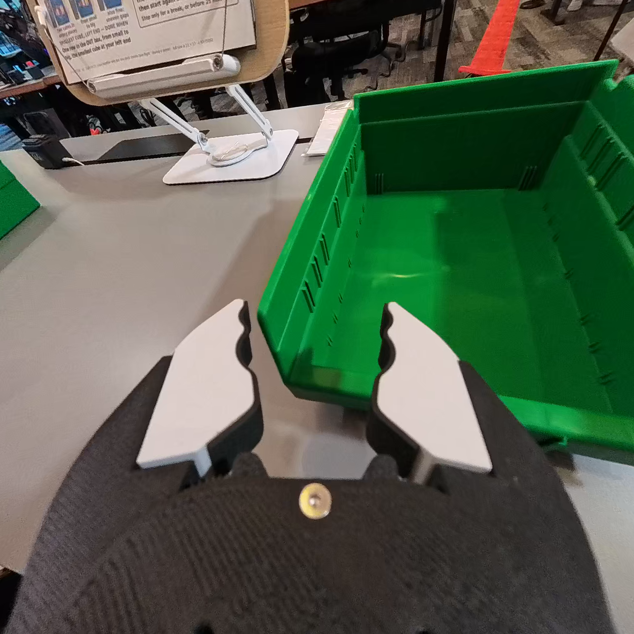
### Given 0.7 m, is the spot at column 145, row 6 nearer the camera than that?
yes

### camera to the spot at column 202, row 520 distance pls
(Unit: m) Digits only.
0.047

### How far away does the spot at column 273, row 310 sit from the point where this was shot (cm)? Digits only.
13.4

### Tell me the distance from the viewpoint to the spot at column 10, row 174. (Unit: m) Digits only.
0.457

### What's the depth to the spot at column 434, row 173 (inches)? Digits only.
12.0

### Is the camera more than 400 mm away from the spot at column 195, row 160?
yes

